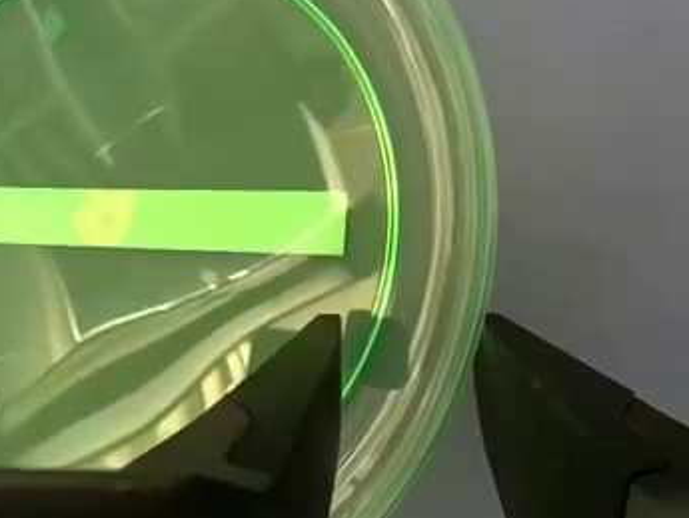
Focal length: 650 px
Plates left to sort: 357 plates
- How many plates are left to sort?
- 357 plates
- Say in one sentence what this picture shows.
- Two dark gripper fingers are positioned on either side of the rim of a clear, green-tinted round dish or plate on a grey surface.
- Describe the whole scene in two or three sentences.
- A see-through, green-tinted round dish or plate fills the left side of the view, with shiny reflections and a bright green strip across it. Two dark gripper fingers come in from the bottom, one on each side of its rim. The surface to the right is plain grey.
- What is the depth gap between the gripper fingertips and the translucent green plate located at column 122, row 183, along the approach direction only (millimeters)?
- Approximately 31 millimeters
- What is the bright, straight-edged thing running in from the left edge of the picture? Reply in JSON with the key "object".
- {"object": "bright green strip with a yellowish spot"}
